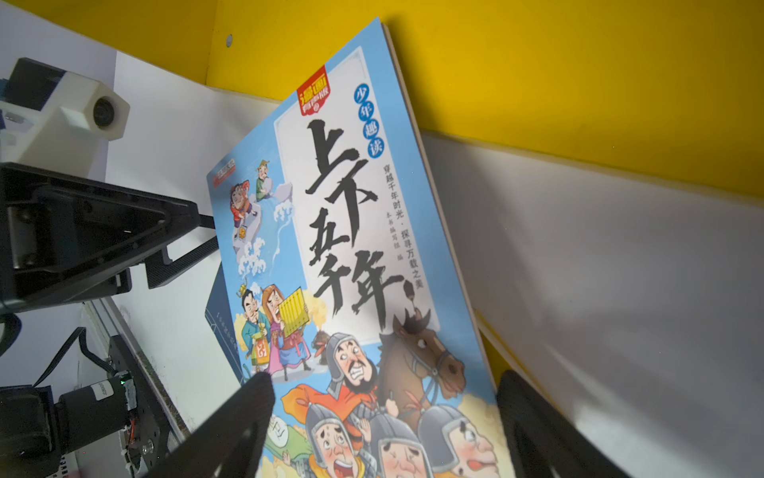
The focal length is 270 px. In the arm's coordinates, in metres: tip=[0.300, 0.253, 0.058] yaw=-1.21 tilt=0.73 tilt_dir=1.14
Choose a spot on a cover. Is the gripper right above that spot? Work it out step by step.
Cover: at (351, 317)
Spot straight below the gripper: (412, 362)
Error right in the picture: about -0.033 m
Error up in the picture: about 0.014 m
Picture right, in the arm's axes = (cos(yaw), sin(yaw)) = (cos(-1.21), sin(-1.21)) = (0.353, -0.936)
Picture up, in the arm's axes = (-sin(yaw), cos(yaw)) = (0.936, 0.353)
Move = error right * picture right + error up * picture up = -0.033 * (0.353, -0.936) + 0.014 * (0.936, 0.353) = (0.001, 0.036) m
Goal = tip + move = (0.300, 0.253) + (0.001, 0.036) = (0.301, 0.289) m
Length of the move = sqrt(0.001^2 + 0.036^2) = 0.036 m
Lined up (within 0.02 m)? 0.036 >= 0.02, so no
